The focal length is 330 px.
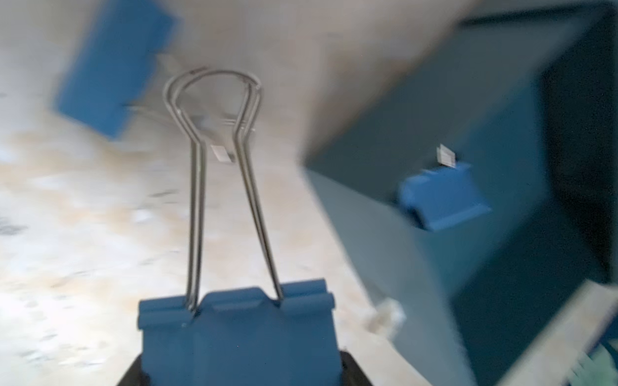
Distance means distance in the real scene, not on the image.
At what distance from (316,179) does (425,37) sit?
0.346ft

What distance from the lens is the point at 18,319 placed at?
0.118 metres

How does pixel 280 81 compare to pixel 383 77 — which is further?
pixel 383 77

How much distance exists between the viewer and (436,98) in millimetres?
172

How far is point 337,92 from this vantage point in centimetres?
17.9

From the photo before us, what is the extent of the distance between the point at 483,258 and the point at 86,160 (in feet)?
1.008

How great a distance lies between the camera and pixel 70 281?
0.126 metres

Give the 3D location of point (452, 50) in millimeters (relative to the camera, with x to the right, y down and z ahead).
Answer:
(78, -75, 200)

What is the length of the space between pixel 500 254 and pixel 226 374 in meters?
0.291

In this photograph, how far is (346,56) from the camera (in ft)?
0.577

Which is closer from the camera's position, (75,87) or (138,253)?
(75,87)

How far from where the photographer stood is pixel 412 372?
30.9cm

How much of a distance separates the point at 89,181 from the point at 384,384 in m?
0.269

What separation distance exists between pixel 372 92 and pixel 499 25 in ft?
0.234

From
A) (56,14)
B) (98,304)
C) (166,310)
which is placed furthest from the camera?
(98,304)

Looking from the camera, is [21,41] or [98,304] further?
[98,304]

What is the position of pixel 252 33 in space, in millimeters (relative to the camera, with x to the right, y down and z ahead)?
(-26, -67, 144)

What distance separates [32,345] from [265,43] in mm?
160

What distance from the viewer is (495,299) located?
0.952ft

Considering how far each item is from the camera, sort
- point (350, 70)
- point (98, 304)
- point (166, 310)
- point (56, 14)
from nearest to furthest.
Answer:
point (166, 310), point (56, 14), point (98, 304), point (350, 70)

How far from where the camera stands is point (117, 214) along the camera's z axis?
13.0 centimetres

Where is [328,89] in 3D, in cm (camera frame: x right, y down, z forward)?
(0.9, -5.1, 17.6)

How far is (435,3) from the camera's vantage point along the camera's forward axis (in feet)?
0.661
